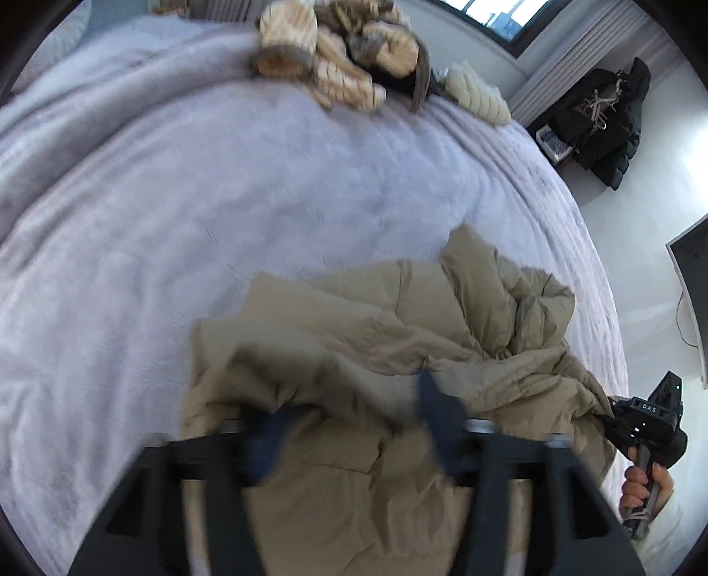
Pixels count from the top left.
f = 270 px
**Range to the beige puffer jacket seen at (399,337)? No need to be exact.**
Roughly 20 centimeters.

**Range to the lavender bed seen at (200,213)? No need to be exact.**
Roughly 24 centimeters.

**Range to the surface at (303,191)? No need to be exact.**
Roughly 29 centimeters.

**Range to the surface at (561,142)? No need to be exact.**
Roughly 105 centimeters.

